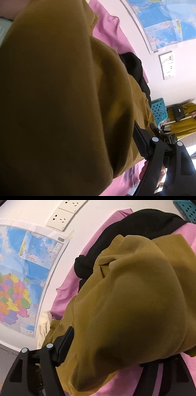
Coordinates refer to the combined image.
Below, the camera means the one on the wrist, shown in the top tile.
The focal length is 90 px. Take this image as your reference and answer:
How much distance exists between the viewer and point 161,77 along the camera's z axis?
51.9 cm

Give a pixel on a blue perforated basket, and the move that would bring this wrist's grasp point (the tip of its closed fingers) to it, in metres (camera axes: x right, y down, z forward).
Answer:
(159,111), offset (0.579, 0.094, 0.618)

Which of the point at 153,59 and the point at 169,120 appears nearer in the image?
the point at 153,59

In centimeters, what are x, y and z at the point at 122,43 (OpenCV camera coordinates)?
(10.4, -23.6, 34.1)

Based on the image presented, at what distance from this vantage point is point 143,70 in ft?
1.600

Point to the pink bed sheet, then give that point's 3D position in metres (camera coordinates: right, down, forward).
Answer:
[109, 30], at (0.041, -0.260, 0.288)

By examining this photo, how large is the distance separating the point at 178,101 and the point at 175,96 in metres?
0.205

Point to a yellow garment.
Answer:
(185, 120)

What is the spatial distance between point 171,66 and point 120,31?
38.4 cm

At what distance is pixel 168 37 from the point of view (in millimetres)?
264

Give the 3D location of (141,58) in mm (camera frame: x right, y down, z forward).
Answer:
(224, -209, 421)

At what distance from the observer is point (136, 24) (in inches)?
10.32

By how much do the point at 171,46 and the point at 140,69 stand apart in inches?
9.05

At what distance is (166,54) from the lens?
357mm

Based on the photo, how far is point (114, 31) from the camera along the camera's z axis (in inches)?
11.59

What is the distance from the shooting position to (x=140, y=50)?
0.379 metres

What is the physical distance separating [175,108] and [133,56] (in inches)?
39.25

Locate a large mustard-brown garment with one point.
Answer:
[59, 96]

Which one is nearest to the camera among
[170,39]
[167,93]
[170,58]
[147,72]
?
[170,39]

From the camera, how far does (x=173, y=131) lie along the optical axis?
0.785 metres

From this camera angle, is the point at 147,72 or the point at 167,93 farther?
the point at 167,93
